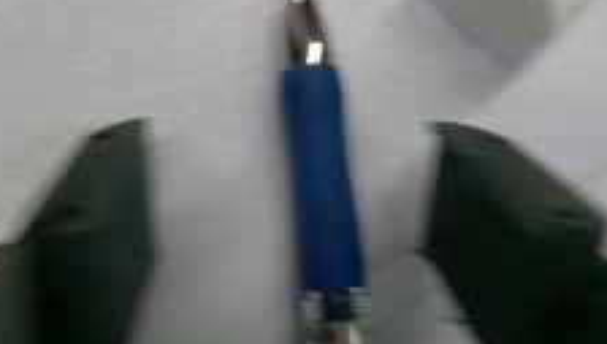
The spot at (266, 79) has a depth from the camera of 4.4 inches.
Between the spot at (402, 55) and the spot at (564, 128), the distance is 1.4 inches.
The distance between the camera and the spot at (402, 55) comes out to 4.6 inches.
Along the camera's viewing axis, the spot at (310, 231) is 4.0 inches out.
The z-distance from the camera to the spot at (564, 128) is 4.7 inches.
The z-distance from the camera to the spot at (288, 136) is 4.2 inches.
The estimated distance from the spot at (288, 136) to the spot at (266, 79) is 0.5 inches.
